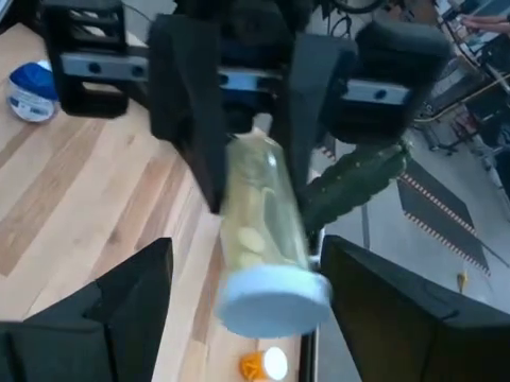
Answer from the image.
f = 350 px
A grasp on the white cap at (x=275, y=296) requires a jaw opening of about 1.0 inches.
